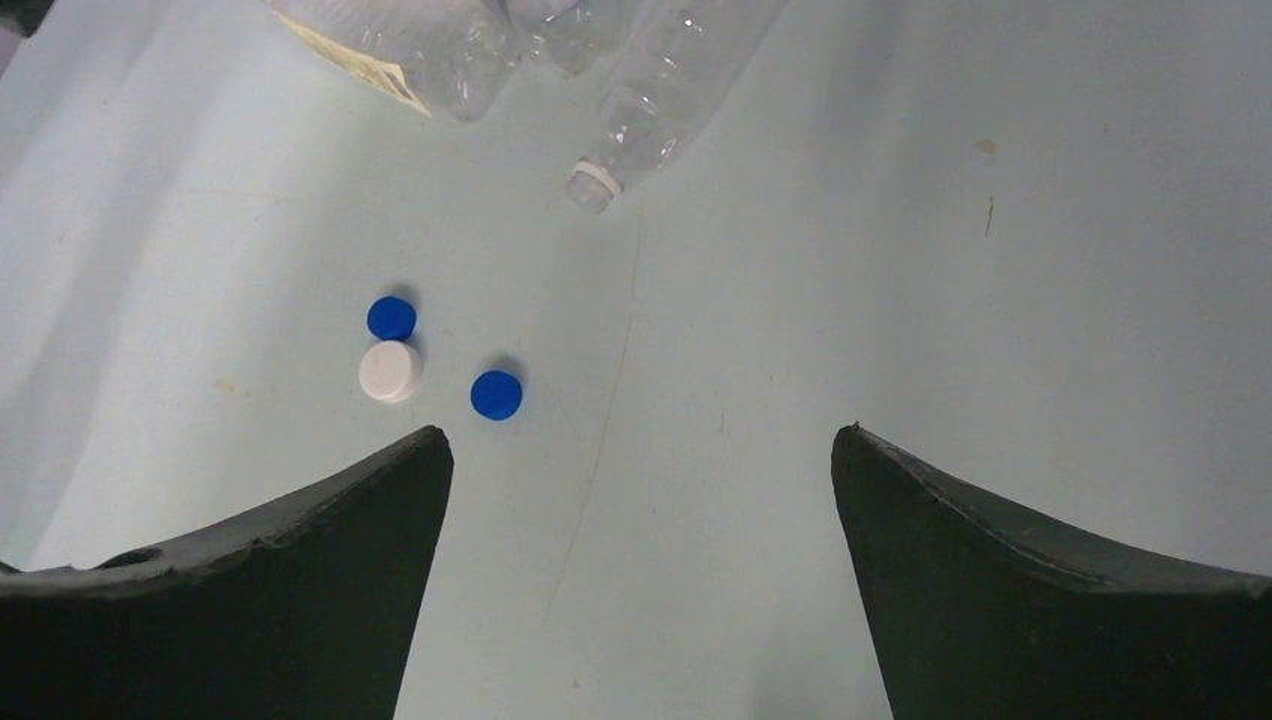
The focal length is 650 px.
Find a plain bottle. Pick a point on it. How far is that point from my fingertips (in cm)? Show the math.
Where the fingertips would meet: pixel (638, 439), depth ≈ 14.9 cm
Plain bottle: pixel (572, 30), depth ≈ 46.1 cm
Forward = object depth - fingertip depth = 46.1 - 14.9 = 31.2 cm
Right of the fingertips ≈ -4.9 cm
Down from the fingertips ≈ -25.5 cm
Total distance = √(forward² + right² + down²) = √(31.2² + (-4.9)² + (-25.5)²) = 40.6 cm
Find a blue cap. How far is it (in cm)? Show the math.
Location: (497, 389)
Edge pixels: (472, 385), (520, 404)
Span in pixels = √((520 - 472)² + (404 - 385)²) = 52 px
Real span ≈ 3.2 cm
Depth = focal length · real span / span in pixels = 650 · 3.2 / 52 = 40.0 cm
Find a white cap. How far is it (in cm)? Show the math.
Location: (390, 368)
Edge pixels: (380, 401), (400, 343)
Span in pixels = √((400 - 380)² + (401 - 343)²) = 61 px
Real span ≈ 4.0 cm
Depth = focal length · real span / span in pixels = 650 · 4.0 / 61 = 42.6 cm
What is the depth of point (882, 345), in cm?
36.4
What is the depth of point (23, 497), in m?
0.470
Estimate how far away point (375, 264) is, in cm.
45.3
